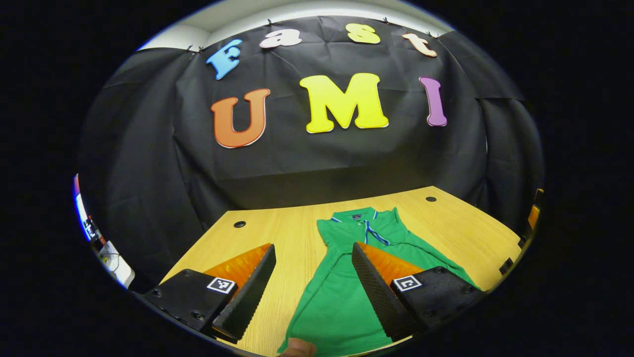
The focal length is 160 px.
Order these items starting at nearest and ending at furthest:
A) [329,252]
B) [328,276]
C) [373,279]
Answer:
[373,279] → [328,276] → [329,252]

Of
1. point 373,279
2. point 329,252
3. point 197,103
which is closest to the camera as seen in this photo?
point 373,279

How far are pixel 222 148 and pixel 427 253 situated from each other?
0.855 metres

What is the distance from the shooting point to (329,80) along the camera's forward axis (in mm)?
549

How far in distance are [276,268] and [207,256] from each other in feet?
0.802

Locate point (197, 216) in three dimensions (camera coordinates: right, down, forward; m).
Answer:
(-0.639, 0.213, 0.661)

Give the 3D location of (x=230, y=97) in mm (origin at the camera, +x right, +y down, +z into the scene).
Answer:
(-421, -465, 585)

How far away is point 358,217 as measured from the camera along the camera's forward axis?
533mm

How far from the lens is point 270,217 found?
0.611 meters

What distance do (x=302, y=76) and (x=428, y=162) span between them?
0.720m

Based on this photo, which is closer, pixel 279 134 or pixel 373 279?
pixel 373 279

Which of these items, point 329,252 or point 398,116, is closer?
point 329,252

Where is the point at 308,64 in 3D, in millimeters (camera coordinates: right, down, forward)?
(-35, -608, 538)

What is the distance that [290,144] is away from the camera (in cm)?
62.5

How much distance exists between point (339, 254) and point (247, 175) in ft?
1.723

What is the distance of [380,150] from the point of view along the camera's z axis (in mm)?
618

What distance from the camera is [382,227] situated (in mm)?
424

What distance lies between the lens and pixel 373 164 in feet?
2.098

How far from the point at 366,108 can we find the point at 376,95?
9.0cm

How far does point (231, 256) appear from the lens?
1.205 ft

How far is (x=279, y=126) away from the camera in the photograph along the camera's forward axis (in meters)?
0.609

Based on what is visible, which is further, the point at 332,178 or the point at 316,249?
the point at 332,178

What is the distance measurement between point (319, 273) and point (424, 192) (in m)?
0.616
